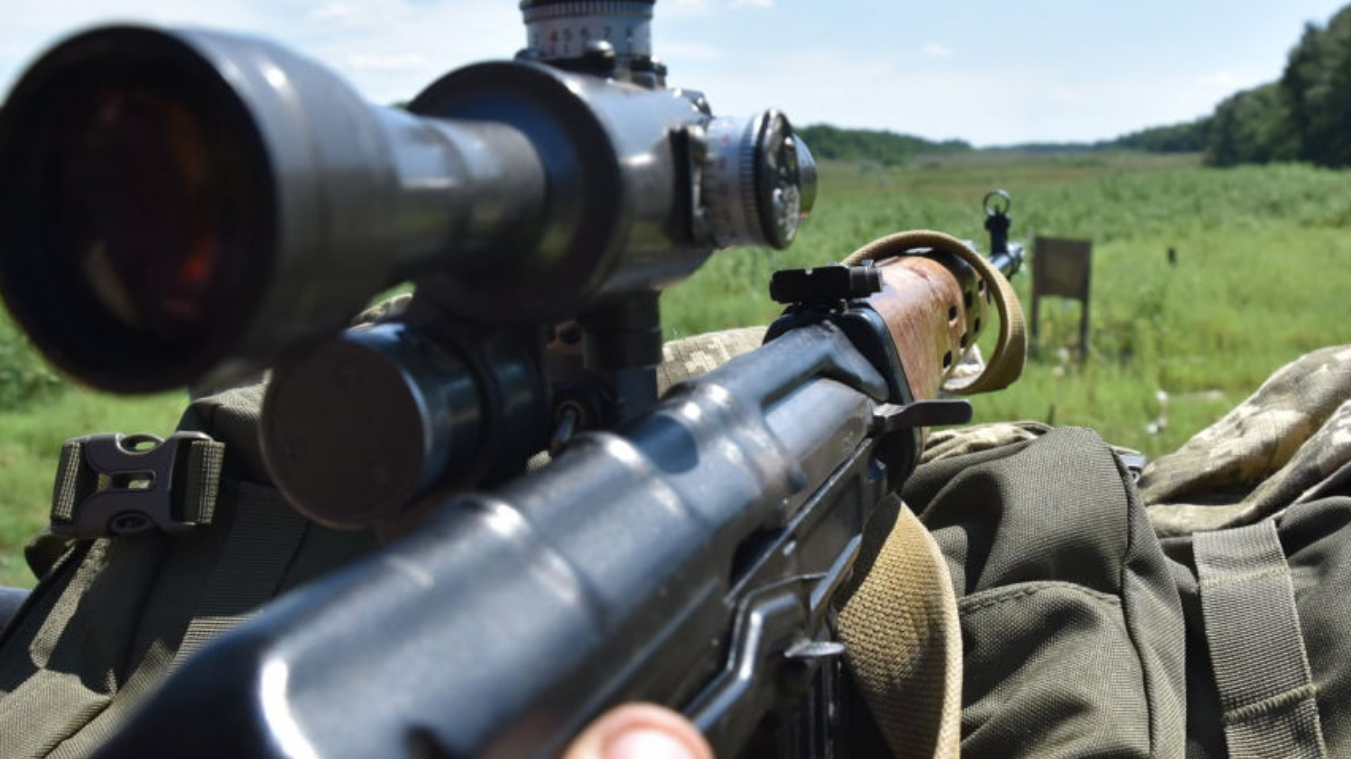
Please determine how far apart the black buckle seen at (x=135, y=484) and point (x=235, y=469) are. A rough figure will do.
1 inch
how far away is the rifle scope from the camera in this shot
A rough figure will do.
10 inches
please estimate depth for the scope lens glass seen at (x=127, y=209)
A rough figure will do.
10 inches
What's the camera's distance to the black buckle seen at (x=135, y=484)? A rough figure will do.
19 inches
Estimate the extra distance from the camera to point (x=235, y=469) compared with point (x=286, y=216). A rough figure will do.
10 inches
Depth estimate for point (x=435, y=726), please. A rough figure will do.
10 inches
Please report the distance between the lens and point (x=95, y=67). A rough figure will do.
10 inches
